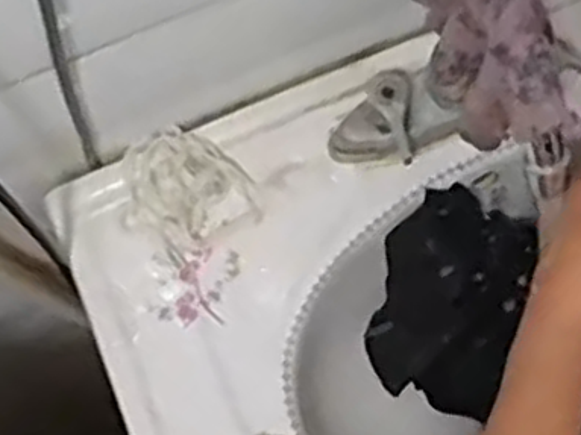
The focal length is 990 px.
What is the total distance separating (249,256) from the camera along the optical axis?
0.724 m

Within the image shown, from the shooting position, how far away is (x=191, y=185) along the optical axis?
0.718 metres

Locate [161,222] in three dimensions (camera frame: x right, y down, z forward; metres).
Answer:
(-0.089, 0.004, 0.734)

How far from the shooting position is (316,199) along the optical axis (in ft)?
2.411

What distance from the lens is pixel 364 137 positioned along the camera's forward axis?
28.32 inches

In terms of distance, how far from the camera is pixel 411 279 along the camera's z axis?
0.734 meters

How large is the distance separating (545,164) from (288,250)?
267 mm

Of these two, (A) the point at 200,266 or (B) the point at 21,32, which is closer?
(B) the point at 21,32

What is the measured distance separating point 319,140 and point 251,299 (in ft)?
0.419

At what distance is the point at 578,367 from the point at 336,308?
29.6cm

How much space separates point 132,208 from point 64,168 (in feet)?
0.176

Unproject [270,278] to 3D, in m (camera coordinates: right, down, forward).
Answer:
(-0.013, 0.043, 0.719)

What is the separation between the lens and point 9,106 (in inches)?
25.35

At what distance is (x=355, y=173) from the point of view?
0.734 meters

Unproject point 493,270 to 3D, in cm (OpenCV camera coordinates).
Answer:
(15.1, 3.9, 72.4)

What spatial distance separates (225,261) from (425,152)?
0.164 meters

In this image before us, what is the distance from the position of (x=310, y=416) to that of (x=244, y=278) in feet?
0.355

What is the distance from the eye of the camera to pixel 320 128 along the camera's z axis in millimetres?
743

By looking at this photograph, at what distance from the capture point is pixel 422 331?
29.02 inches
